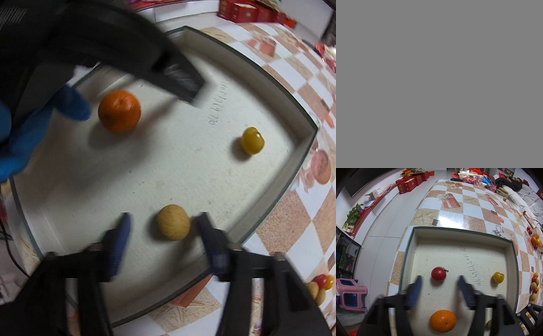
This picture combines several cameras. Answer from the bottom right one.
Prompt: Please verify whether the lens is less than 0.3 m from the spot at (428, 248).
Response: Yes.

Prompt: Tell me the distance from the viewpoint to the spot at (452, 261). I need it in metres. Just the number.
Response: 0.138

Prompt: Can you tell me which is farther away, the spot at (480, 299) or the spot at (466, 269)?
Response: spot at (466, 269)

Prompt: Is the spot at (470, 270) nearer the camera than the spot at (398, 231), or is it the reverse?
Response: spot at (470, 270)

Prompt: How far into the scene is the spot at (435, 199), counting from the camera? I need it in metres. Just the number.
Response: 0.205

Prompt: Estimate the distance that separates the spot at (452, 261) and the spot at (470, 270). I need it in metres. Just the number.
Response: 0.038

